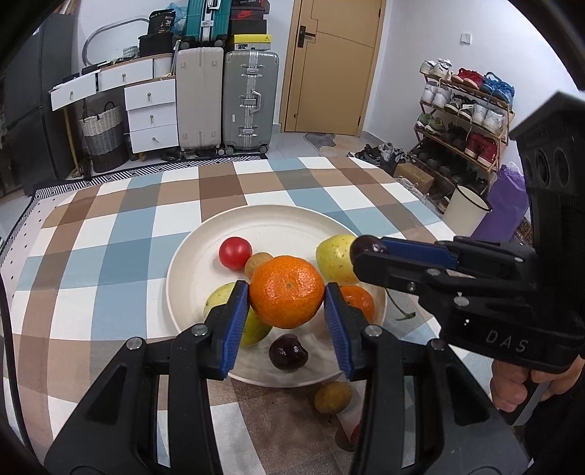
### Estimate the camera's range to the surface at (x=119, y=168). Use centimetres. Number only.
129.5

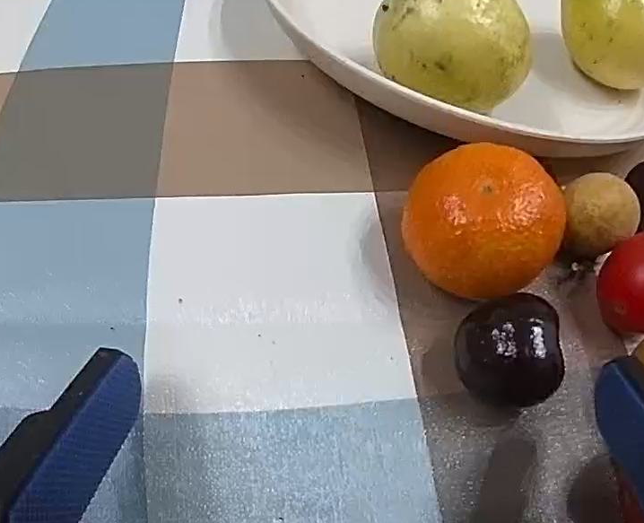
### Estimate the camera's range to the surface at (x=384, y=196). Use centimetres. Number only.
16.2

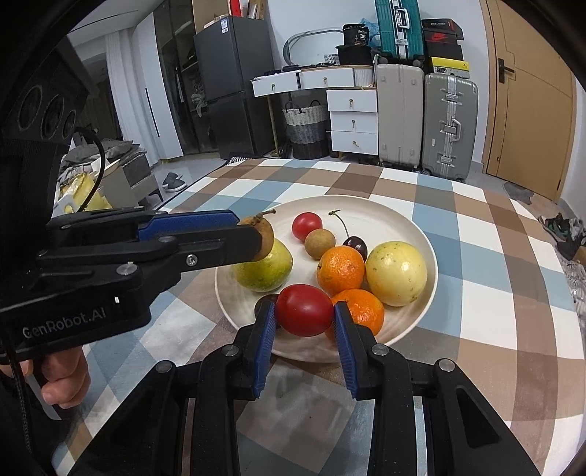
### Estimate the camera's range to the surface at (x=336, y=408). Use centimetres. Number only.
10.6

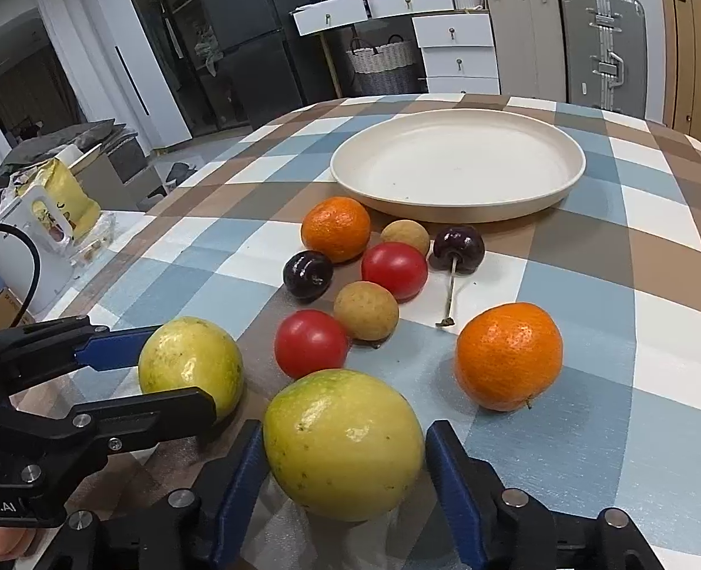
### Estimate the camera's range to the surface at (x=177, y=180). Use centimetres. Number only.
182.8

